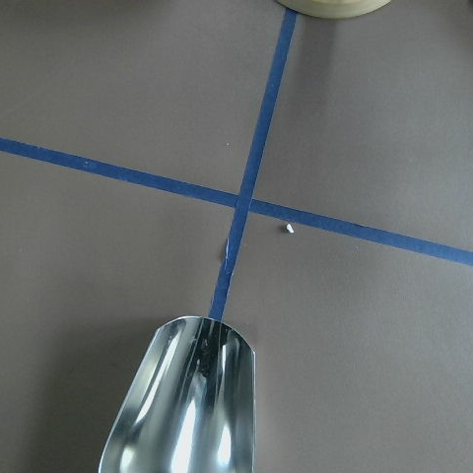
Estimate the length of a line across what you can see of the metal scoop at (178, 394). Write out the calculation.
True size ≈ 8.7 cm
Edge pixels: (127, 394), (253, 394)
Apparent size = 253 − 127 = 126 px
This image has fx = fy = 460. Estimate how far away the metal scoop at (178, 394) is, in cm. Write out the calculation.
Depth = focal length × true size / apparent size = 460 × 8.7 / 126 = 31.8 cm
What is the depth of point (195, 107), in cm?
34.9
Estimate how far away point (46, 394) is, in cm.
32.8
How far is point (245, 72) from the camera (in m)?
0.352
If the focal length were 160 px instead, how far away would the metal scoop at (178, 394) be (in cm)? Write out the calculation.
Depth = focal length × true size / apparent size = 160 × 8.7 / 126 = 11.0 cm
